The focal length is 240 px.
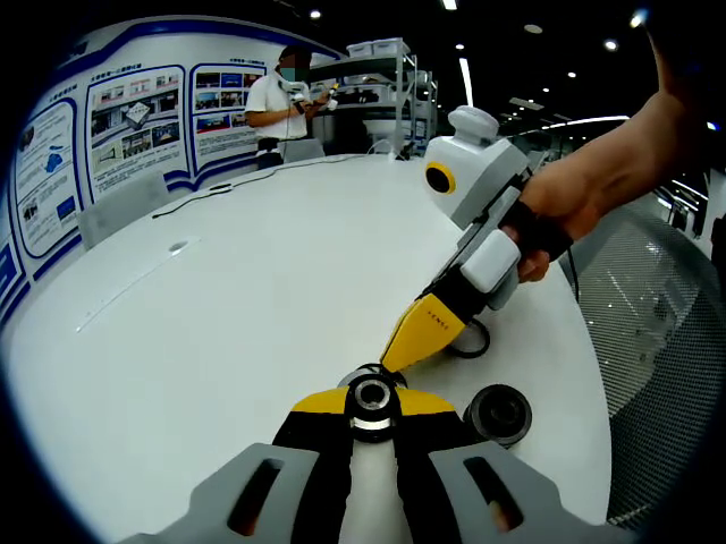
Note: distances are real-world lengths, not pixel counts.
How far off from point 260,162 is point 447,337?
160.3cm

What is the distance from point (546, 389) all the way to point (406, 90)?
307.9 centimetres

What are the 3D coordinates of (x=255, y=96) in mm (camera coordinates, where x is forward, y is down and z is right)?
(1034, -1110, -685)

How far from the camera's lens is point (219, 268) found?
10.53 inches

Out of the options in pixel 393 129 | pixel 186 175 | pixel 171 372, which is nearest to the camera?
pixel 171 372

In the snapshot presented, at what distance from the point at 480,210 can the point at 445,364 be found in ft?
0.384

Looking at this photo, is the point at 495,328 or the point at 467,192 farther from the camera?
the point at 495,328

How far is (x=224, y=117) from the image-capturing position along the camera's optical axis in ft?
5.199

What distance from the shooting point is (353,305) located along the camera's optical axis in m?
0.215

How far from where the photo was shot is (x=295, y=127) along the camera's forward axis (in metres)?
1.310

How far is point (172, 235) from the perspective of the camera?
0.379 m

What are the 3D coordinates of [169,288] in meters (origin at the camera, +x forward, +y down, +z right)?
(0.228, 0.013, -0.251)

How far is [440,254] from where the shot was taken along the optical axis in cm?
29.8

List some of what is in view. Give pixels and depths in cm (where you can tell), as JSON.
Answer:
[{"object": "small metal wheel", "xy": [371, 399], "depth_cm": 11.4}, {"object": "person", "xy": [285, 95], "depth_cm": 116.7}, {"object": "black rubber ring", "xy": [487, 339]}]

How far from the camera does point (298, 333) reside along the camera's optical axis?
18.5cm

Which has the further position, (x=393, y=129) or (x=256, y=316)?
(x=393, y=129)

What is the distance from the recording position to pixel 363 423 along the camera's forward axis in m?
0.101

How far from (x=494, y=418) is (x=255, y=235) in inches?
15.01
